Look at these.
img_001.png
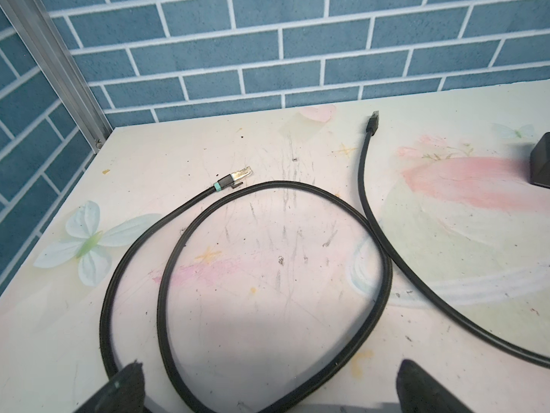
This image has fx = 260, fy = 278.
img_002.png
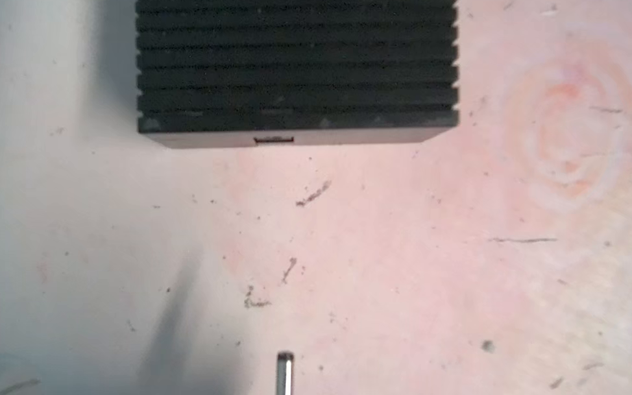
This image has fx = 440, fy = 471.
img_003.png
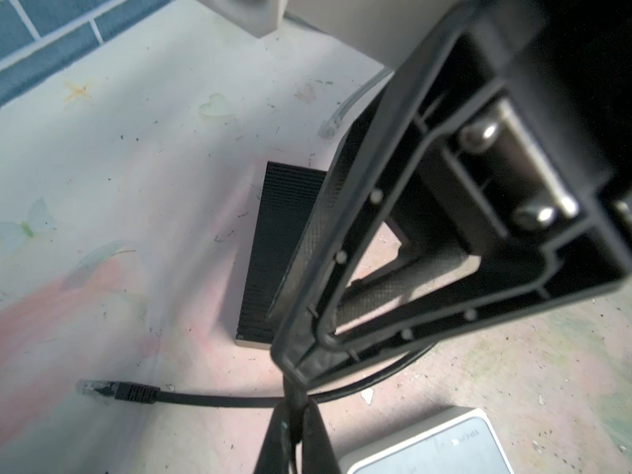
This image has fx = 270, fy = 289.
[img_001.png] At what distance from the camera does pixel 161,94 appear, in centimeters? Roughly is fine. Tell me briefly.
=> Close to 42 cm.
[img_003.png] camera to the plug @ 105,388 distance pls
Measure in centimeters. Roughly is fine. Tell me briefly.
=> Estimated at 16 cm.
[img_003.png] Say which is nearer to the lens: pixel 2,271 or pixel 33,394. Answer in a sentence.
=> Pixel 33,394 is nearer the lens.
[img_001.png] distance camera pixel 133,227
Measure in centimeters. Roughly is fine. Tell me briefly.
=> Looks like 26 cm.
